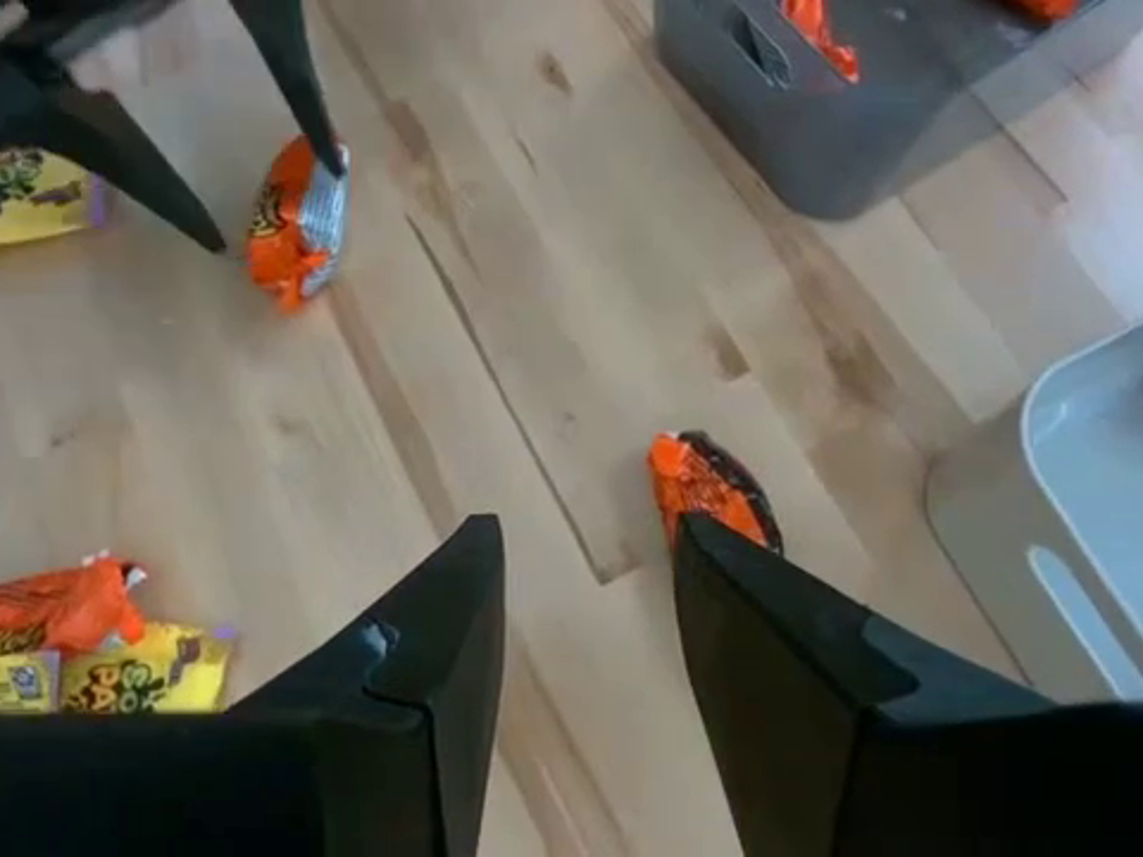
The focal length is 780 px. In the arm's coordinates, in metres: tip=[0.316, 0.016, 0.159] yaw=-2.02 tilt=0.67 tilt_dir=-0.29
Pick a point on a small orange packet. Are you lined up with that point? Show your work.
Small orange packet: at (713, 491)
Spot straight below the gripper: (622, 617)
Offset right in the image ~ 0.031 m
Offset up in the image ~ 0.041 m
Image right, in the arm's axes = (cos(yaw), sin(yaw)) = (cos(-2.02), sin(-2.02)) = (-0.434, -0.901)
Image up, in the arm's axes = (-sin(yaw), cos(yaw)) = (0.901, -0.434)
Move = offset right * image right + offset up * image up = 0.031 * (-0.434, -0.901) + 0.041 * (0.901, -0.434) = (0.023, -0.046) m
Target = tip + move = (0.316, 0.016) + (0.023, -0.046) = (0.339, -0.030) m
Distance to move = sqrt(0.023**2 + (-0.046)**2) = 0.051 m
Lined up (within 0.02 m)? 0.051 >= 0.02, so no
